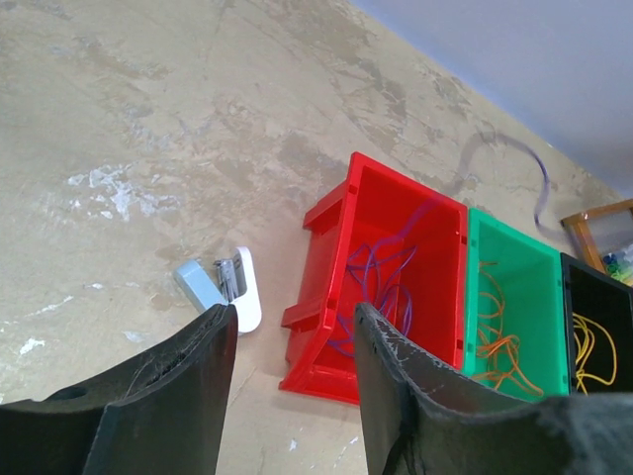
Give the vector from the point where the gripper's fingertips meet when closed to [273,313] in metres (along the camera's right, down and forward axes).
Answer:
(-0.027, 0.035, 0.197)

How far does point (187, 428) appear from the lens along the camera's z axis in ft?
0.291

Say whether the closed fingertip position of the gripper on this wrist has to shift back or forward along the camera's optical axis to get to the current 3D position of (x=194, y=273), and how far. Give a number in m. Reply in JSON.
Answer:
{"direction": "forward", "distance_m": 0.153}

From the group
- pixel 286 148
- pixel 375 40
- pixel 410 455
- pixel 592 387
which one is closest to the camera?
pixel 410 455

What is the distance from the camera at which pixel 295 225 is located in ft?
1.242

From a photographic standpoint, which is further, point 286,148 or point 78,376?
point 286,148

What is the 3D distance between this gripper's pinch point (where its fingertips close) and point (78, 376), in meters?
0.199

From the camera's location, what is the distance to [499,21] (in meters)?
0.497

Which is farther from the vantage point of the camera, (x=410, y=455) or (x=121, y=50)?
(x=121, y=50)

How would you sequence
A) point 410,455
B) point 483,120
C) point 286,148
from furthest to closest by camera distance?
point 483,120, point 286,148, point 410,455

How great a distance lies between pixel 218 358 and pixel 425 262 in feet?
0.989

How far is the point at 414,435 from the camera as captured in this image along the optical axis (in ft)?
0.204

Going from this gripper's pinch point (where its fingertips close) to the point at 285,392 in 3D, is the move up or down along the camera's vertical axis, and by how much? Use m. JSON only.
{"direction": "down", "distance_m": 0.094}

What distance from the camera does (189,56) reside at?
1.247 ft

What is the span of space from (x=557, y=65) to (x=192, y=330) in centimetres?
58.1

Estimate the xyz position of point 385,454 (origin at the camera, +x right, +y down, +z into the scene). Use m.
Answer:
(0.014, 0.044, 0.085)

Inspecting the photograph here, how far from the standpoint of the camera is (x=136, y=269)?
30.5 centimetres

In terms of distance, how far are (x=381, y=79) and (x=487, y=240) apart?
0.731ft

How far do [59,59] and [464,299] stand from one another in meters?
0.368

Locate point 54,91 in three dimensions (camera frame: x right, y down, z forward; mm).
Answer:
(-196, -109, 317)

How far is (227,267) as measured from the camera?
31.6 centimetres

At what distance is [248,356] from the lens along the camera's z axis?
12.77 inches

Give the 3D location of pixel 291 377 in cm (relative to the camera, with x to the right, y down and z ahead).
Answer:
(-1.8, 9.8, 29.6)

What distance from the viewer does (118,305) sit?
293 mm

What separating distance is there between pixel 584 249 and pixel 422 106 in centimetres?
28.0

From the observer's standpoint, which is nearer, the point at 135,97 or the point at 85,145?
the point at 85,145

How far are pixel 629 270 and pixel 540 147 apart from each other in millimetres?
201
